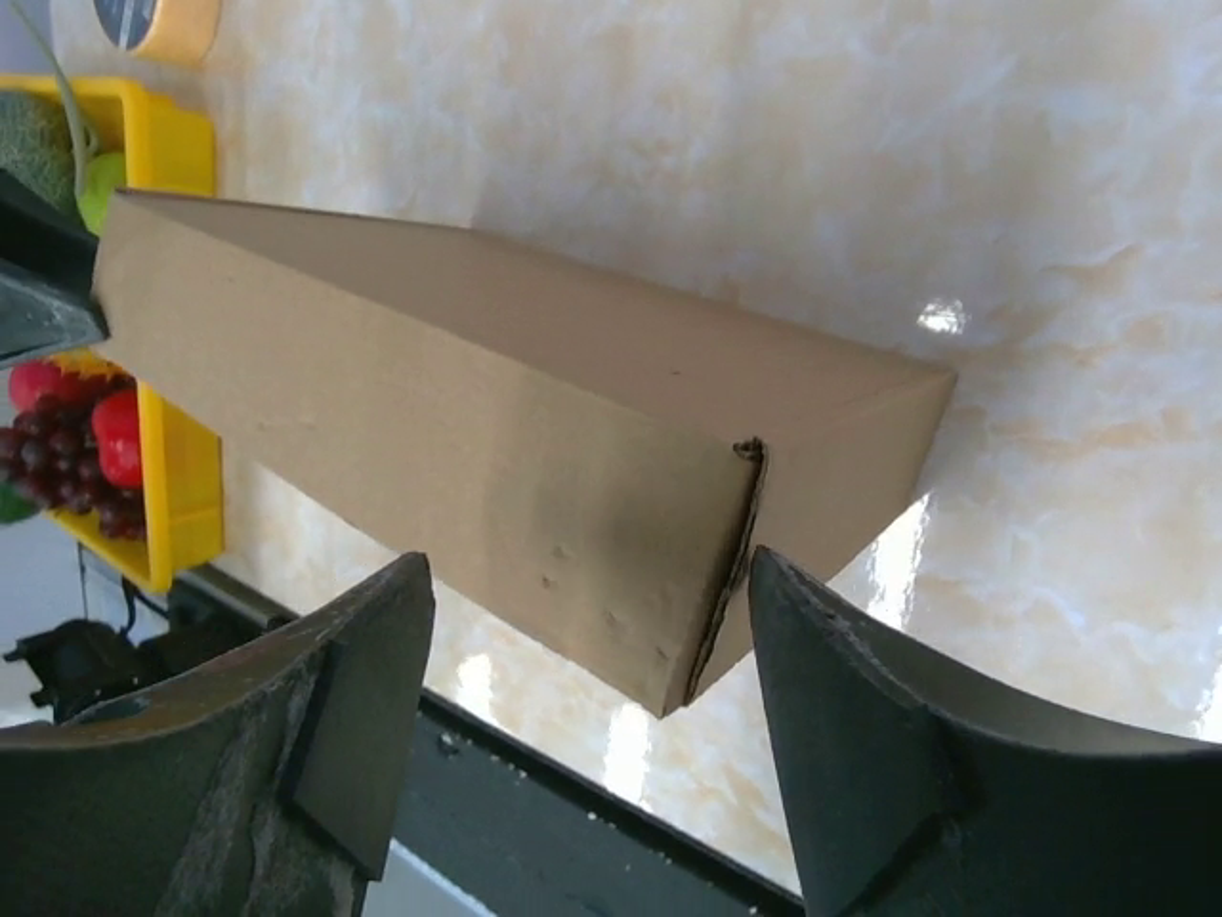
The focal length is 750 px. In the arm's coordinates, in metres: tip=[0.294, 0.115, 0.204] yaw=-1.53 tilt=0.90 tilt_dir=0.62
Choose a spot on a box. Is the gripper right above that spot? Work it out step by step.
Box: at (587, 438)
Spot straight below the gripper: (596, 564)
Gap right in the picture: about -0.003 m
Gap up in the picture: about 0.025 m
Picture right, in the arm's axes = (cos(yaw), sin(yaw)) = (cos(-1.53), sin(-1.53)) = (0.041, -0.999)
Picture up, in the arm's axes = (-sin(yaw), cos(yaw)) = (0.999, 0.041)
Move = gap right * picture right + gap up * picture up = -0.003 * (0.041, -0.999) + 0.025 * (0.999, 0.041) = (0.025, 0.004) m
New position = tip + move = (0.294, 0.115) + (0.025, 0.004) = (0.319, 0.119) m
Length of the move = sqrt(0.025^2 + 0.004^2) = 0.025 m
Lined up (within 0.02 m)? 0.025 >= 0.02, so no
